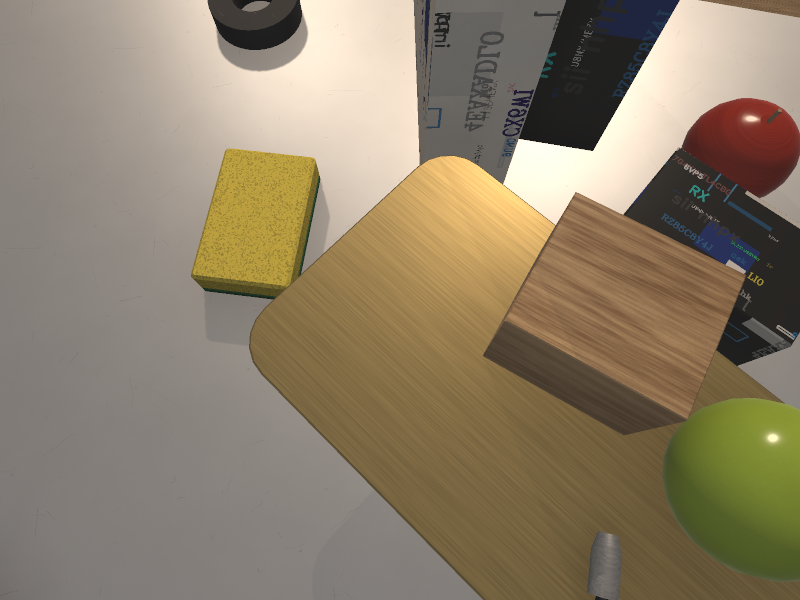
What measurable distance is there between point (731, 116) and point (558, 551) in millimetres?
275

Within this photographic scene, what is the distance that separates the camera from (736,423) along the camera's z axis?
19.4 cm

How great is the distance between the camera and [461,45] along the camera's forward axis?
0.238 m

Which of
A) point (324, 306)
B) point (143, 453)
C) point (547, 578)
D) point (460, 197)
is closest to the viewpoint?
point (547, 578)

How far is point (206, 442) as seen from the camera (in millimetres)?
316

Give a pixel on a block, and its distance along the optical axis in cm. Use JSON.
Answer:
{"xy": [617, 319], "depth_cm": 19.9}

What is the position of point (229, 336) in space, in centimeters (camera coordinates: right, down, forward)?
(-10.8, 2.3, 33.8)

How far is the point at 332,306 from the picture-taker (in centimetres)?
26.2

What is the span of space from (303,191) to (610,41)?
0.652 feet

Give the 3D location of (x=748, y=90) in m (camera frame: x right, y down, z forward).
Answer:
(0.262, -0.158, 0.401)

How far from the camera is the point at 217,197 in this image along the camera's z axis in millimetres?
342

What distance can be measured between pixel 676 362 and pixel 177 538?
0.272 meters

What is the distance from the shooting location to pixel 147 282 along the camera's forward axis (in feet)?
1.148

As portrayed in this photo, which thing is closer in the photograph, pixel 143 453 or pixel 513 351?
pixel 513 351

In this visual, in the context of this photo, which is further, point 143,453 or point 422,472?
point 143,453

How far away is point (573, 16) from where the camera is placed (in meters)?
0.284

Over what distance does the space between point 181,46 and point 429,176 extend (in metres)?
0.261

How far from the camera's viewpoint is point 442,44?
0.238 m
